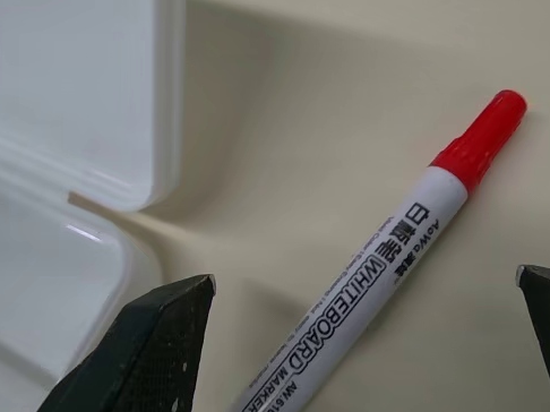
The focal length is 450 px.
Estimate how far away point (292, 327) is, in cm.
12.4
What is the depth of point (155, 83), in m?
0.112
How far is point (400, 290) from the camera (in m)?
0.125
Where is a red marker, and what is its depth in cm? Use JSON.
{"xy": [359, 297], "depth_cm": 11.6}
